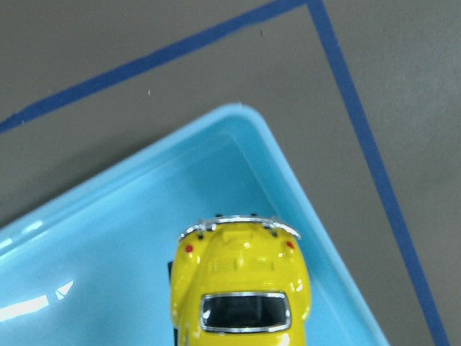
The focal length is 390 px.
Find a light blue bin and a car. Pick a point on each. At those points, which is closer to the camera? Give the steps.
Light blue bin: pixel (54, 303), depth ≈ 26.7 cm
Car: pixel (240, 286), depth ≈ 12.3 cm
Depths: 12.3 < 26.7
Closer to the camera: car
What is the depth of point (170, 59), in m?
0.254
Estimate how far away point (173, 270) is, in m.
0.138
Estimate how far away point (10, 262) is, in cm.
26.3
